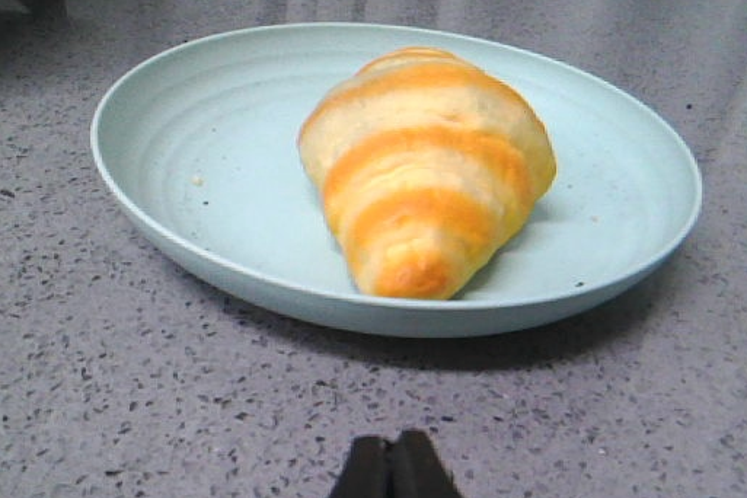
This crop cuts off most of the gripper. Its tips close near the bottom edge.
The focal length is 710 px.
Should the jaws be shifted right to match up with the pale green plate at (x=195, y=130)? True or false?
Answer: False.
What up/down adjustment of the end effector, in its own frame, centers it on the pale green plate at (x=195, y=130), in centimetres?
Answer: In gripper coordinates, the vertical correction needed to align with the pale green plate at (x=195, y=130) is 3.3 centimetres up.
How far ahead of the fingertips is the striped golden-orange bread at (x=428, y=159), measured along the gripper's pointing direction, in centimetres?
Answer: 10.8 centimetres in the pointing direction.
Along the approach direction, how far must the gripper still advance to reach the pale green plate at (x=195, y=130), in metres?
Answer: The pale green plate at (x=195, y=130) is 0.183 metres ahead.
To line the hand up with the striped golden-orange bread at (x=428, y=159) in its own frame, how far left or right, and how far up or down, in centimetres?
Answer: To center the striped golden-orange bread at (x=428, y=159) on the tool axis, the gripper moves 0.9 centimetres to the right and 3.5 centimetres up.
